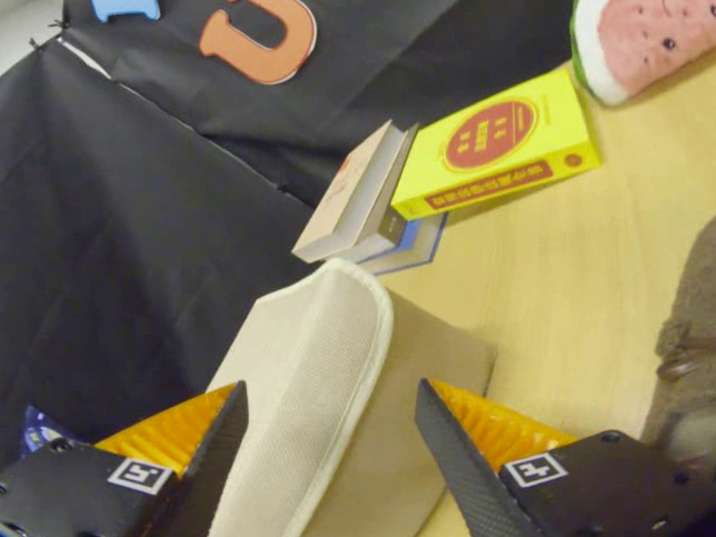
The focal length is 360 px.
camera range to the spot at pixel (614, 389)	17.3 cm
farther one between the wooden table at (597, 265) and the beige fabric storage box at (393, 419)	The wooden table
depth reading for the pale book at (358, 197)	52.5 cm
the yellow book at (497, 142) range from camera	37.7 cm
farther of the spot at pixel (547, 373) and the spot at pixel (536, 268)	The spot at pixel (536, 268)
